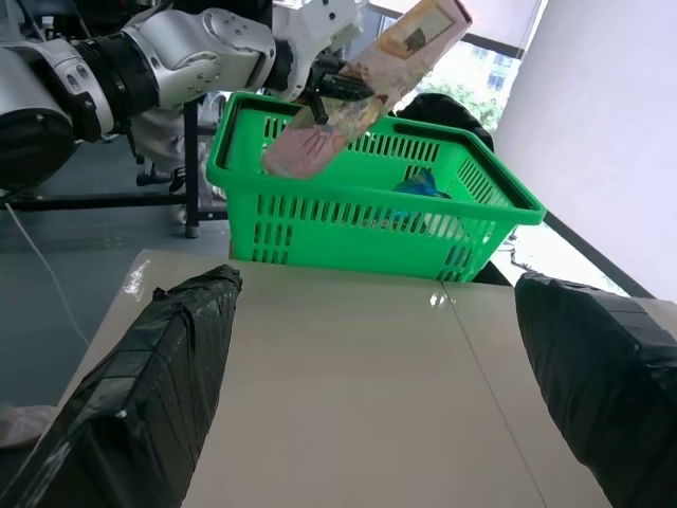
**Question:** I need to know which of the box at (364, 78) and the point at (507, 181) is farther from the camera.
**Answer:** I'd go with the point at (507, 181).

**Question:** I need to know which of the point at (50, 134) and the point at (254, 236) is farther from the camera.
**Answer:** I'd go with the point at (254, 236).

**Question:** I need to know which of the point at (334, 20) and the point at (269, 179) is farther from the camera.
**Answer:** I'd go with the point at (269, 179).

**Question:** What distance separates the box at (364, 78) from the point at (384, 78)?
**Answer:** Looks like 0.9 in.

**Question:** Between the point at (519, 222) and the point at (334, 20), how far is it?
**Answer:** roughly 11.9 in

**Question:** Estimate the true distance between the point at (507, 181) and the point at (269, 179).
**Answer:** ~13.0 in

